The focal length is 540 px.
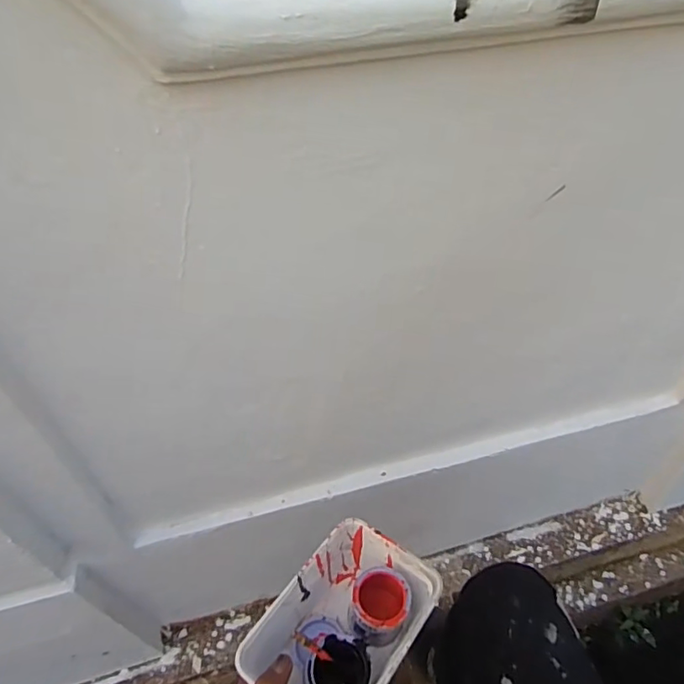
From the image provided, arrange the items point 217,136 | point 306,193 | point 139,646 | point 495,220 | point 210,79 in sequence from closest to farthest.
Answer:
point 210,79
point 217,136
point 306,193
point 495,220
point 139,646

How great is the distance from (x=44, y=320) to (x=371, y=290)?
31.4 cm

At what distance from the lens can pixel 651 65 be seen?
0.455m

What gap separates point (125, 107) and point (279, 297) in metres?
0.223

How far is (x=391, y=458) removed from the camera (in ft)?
2.620

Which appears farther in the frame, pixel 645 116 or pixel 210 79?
pixel 645 116

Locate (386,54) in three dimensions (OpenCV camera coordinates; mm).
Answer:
(33, -211, 405)

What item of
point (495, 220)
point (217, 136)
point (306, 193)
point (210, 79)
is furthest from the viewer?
point (495, 220)

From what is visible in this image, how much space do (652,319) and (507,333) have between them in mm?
228

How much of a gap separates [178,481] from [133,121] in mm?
468

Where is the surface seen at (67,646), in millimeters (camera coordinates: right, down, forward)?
(-459, 512, 910)

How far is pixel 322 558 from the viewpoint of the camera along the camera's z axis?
20.65 inches

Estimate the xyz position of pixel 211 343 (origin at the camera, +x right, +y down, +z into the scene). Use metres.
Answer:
(-0.134, 0.002, 0.568)

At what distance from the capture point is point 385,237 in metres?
0.554

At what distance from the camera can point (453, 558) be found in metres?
1.074

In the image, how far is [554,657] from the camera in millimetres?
509

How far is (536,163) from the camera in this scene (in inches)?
20.09

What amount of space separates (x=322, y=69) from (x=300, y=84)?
0.065 ft

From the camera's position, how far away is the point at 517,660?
20.39 inches

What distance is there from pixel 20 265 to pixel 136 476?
32.6cm

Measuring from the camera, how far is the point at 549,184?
1.742 feet

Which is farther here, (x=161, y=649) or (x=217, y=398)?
(x=161, y=649)
